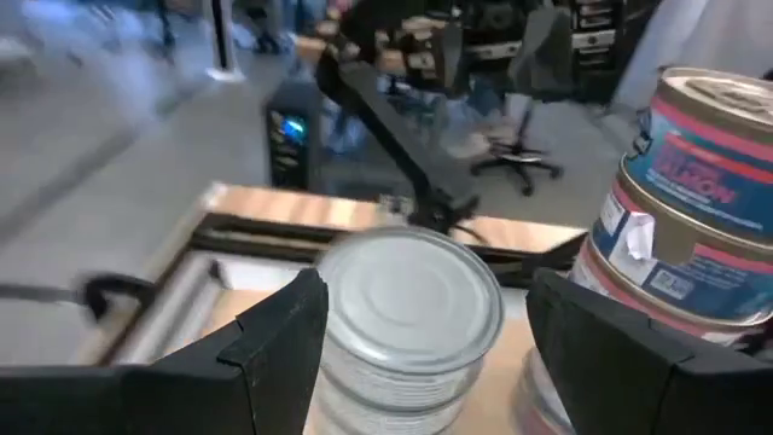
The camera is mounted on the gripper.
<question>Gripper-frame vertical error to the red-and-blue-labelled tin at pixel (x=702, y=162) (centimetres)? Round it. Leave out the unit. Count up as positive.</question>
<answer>3</answer>
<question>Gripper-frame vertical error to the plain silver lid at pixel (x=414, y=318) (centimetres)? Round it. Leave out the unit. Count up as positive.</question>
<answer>-5</answer>
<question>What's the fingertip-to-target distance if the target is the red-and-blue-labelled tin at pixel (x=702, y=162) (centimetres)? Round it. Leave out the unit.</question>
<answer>12</answer>
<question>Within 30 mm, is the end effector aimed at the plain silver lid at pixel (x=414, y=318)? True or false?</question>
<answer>false</answer>
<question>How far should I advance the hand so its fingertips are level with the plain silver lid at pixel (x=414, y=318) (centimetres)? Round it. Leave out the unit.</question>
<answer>5</answer>
